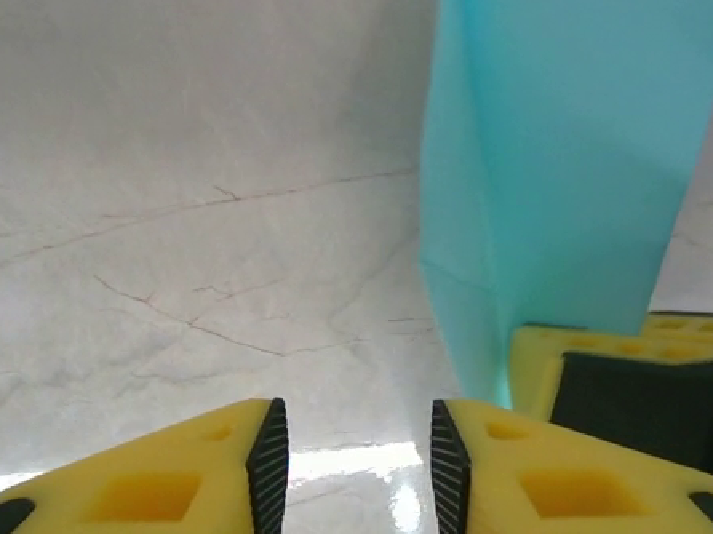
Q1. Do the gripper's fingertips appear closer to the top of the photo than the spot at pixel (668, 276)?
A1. No

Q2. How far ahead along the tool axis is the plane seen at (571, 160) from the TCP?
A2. 3.4 inches

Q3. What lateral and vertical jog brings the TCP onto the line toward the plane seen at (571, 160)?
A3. Right: 2.3 inches, up: 0.3 inches

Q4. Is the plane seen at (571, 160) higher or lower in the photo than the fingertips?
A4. Higher

